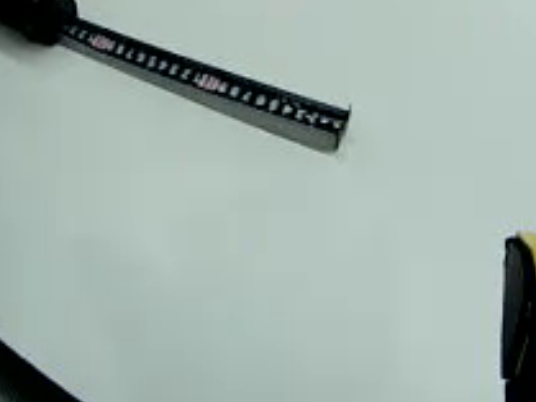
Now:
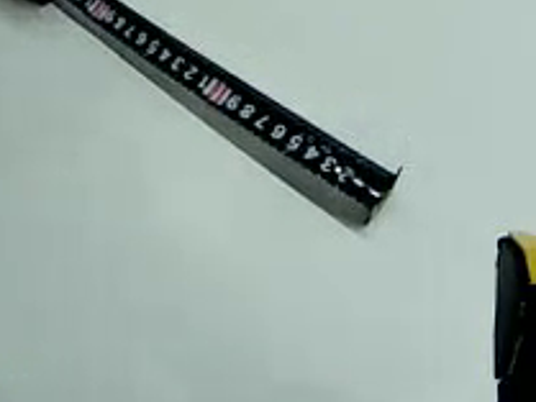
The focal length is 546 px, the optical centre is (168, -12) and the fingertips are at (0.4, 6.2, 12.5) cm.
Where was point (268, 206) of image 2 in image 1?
[263, 152]
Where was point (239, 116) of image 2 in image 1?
[230, 95]
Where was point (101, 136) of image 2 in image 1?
[120, 138]
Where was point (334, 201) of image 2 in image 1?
[309, 139]
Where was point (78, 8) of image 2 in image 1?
[81, 44]
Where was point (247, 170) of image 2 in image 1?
[240, 133]
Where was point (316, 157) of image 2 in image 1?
[291, 111]
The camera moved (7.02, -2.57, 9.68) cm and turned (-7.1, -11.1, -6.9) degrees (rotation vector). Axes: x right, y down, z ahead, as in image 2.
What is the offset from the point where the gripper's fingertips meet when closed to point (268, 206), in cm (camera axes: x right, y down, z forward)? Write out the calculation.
Same point in image 1: (263, 152)
Lens distortion: noticeable, but triangulation still works here
With the camera's turn undone = (263, 152) rotated by (7.1, 11.1, 6.9) degrees = (355, 104)
Parallax in y = 104 - 206 = -102 px
Pixels from centre = 104 - (-12) = 116 px
Depth = (focal length * move down - pixels from centre * move ahead) / parallax = (546 * (-2.57) - 116 * 9.68) / (-102) = (-1403.22 - 1122.88) / (-102) = -2526.1 / (-102) = 24.8 cm
Right of the camera ≈ 4.8 cm
Down from the camera ≈ 10.6 cm
From the fingertips = (right, down, depth) - fingertips = (4.8, 10.6, 24.8) - (0.4, 6.2, 12.5) = (4.4, 4.4, 12.3) cm
Between the fingers? no
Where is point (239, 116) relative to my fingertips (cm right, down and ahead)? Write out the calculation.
Same point in image 1: (230, 95)
Lens distortion: small
With the camera's turn undone = (230, 95) rotated by (7.1, 11.1, 6.9) degrees = (329, 42)
Parallax in x = 329 - 239 = 90 px
Pixels from centre = 329 - 168 = 161 px
Depth = (focal length * move right - pixels from centre * move ahead) / parallax = (546 * 7.02 - 161 * 9.68) / 90 = (3832.92 - 1558.48) / 90 = 2274.44 / 90 = 25.3 cm
Right of the camera ≈ 3.4 cm
Down from the camera ≈ 6.1 cm
From the fingertips = (right, down, depth) - fingertips = (3.4, 6.1, 25.3) - (0.4, 6.2, 12.5) = (3.0, -0.1, 12.8) cm
Between the fingers? no
